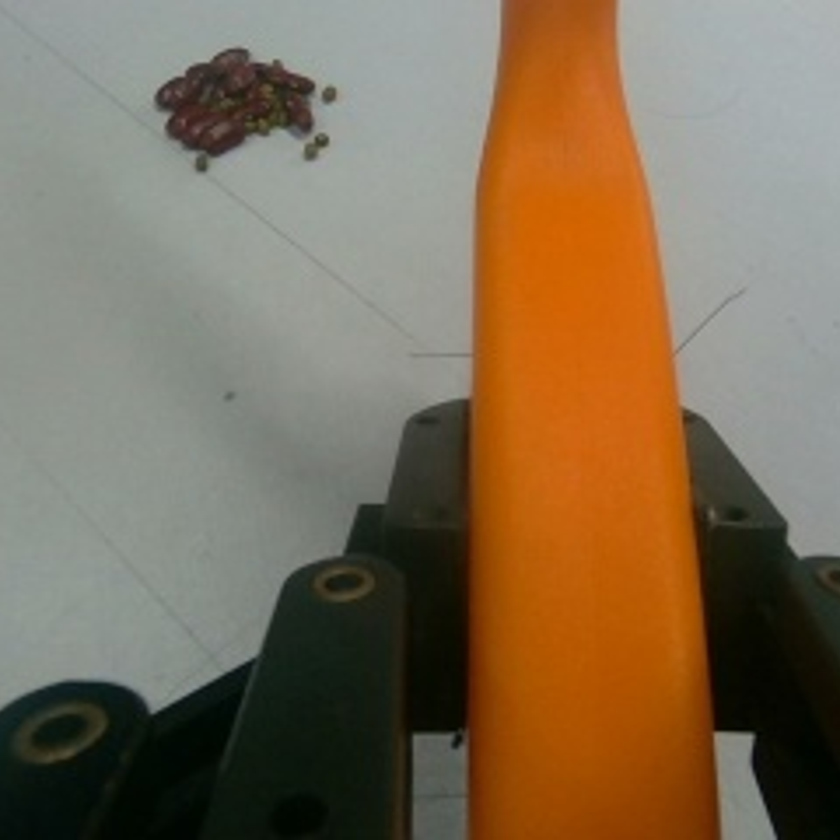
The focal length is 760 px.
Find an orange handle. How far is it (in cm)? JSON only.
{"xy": [589, 673], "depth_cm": 7.0}
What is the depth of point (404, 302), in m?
0.219
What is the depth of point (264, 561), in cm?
17.6
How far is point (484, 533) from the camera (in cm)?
7.8
